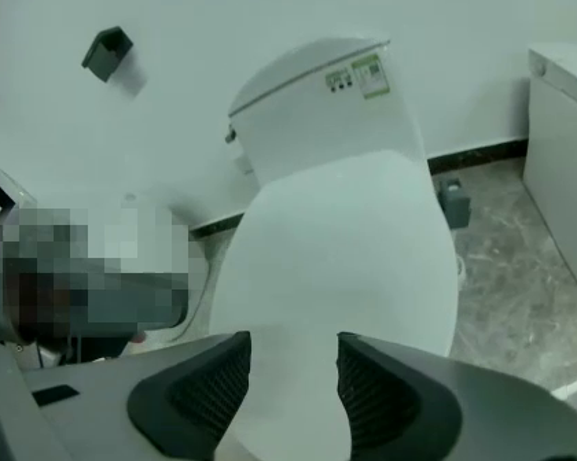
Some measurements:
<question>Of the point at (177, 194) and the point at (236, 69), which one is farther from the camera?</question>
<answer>the point at (177, 194)</answer>
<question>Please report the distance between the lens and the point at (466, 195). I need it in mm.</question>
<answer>265 millimeters</answer>
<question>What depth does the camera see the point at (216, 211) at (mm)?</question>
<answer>1200 millimeters</answer>
